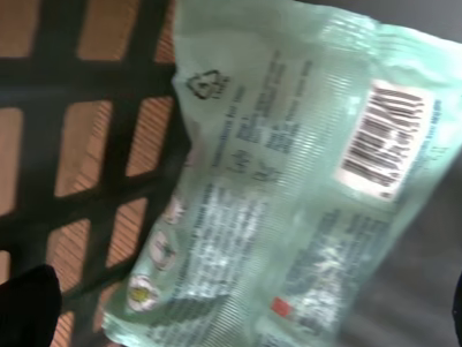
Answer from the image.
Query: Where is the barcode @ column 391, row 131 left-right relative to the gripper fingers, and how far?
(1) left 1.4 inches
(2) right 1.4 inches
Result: 2
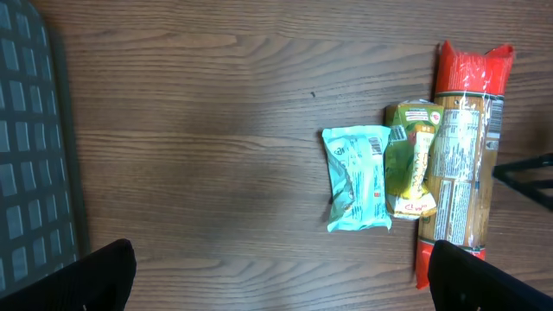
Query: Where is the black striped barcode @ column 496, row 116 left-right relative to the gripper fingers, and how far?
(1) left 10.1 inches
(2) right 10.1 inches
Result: 2
